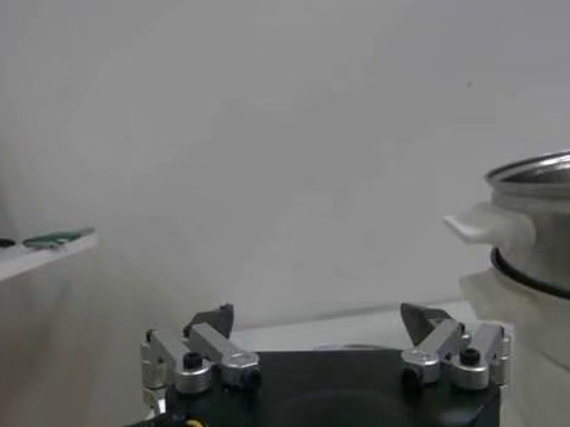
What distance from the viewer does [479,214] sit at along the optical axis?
0.321 metres

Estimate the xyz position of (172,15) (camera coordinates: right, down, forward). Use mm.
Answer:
(-175, -308, 654)

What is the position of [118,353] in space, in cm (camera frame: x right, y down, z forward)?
(-30.1, 25.5, 76.4)

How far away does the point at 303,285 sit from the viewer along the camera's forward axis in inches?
27.17

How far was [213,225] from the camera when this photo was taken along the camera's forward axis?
69.8cm

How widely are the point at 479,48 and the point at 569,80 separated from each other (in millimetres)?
135

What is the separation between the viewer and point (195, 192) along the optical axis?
69.3cm

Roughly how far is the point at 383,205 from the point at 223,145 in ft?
0.890

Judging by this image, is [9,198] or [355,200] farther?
[9,198]

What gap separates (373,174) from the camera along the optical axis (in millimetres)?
644

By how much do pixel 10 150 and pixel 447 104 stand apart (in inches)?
28.64

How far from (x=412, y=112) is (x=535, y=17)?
0.208 metres

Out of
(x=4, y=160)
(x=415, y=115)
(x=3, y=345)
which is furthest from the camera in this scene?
(x=3, y=345)

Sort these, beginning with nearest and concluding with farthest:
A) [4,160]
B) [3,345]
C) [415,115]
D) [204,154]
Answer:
[415,115] < [204,154] < [4,160] < [3,345]

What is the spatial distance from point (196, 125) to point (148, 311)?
13.26 inches

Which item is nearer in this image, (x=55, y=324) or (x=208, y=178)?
(x=208, y=178)

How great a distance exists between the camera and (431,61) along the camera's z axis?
0.604m

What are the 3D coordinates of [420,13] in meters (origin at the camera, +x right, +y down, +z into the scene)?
(0.196, -0.289, 0.596)

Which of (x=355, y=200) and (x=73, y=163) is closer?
(x=355, y=200)

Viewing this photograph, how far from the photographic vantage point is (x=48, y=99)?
0.707 meters

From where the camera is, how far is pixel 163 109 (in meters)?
0.680

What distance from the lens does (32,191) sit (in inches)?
29.05

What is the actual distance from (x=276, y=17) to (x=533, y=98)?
0.396 m
